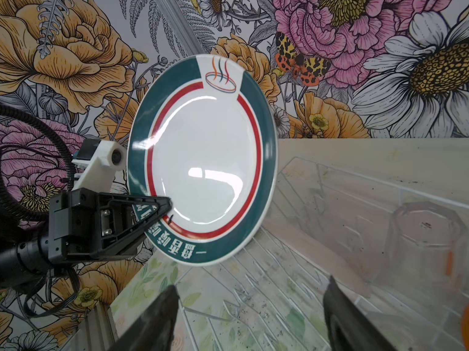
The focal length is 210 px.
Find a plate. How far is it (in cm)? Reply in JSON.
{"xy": [202, 148], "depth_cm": 23.0}
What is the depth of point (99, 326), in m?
0.546
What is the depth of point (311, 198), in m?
0.490
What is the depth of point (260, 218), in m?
0.168
